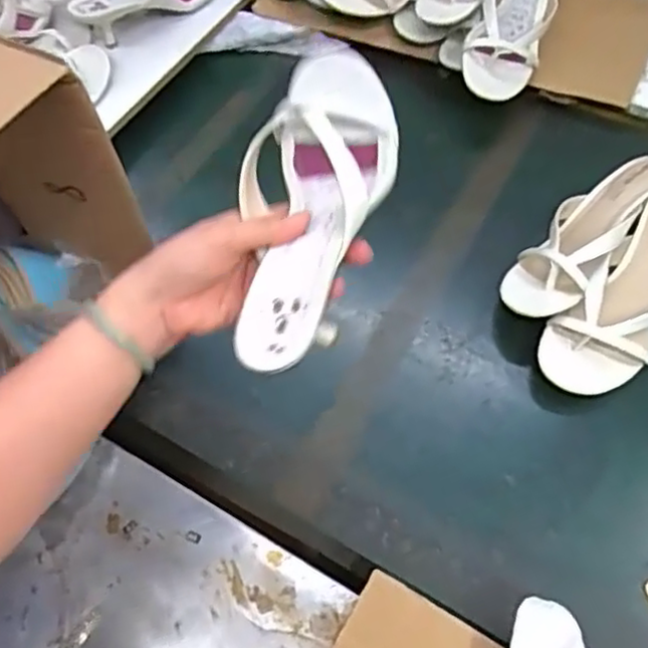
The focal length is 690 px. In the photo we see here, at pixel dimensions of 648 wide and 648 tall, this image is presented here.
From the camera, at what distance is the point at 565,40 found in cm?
105.2

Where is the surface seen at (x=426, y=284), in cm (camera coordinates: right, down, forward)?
(10.6, -4.1, 71.9)

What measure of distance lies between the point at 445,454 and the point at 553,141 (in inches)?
16.64

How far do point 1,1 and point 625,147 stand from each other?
887mm

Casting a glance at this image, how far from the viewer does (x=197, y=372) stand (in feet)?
2.183

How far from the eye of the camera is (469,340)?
0.687m

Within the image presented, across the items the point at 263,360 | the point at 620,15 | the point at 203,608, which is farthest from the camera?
the point at 620,15

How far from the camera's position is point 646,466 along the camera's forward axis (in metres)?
0.620

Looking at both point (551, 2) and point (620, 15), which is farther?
point (620, 15)

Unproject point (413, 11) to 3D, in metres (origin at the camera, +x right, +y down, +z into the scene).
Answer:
(0.123, -0.428, 0.928)

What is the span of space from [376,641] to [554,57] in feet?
2.963

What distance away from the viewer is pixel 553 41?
104.9cm

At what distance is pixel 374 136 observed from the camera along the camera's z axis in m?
0.463

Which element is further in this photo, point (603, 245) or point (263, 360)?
point (603, 245)

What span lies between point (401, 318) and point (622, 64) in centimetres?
67.2

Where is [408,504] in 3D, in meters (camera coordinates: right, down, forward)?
(0.073, 0.156, 0.609)

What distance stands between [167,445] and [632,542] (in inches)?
15.99

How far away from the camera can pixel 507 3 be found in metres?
0.864

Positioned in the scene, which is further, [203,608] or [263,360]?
[203,608]

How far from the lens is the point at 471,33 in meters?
0.852

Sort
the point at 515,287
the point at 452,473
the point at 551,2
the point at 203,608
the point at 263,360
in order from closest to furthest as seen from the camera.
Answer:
the point at 263,360 < the point at 203,608 < the point at 452,473 < the point at 515,287 < the point at 551,2

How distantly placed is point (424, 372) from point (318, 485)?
0.152m

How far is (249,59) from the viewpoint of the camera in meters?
0.977
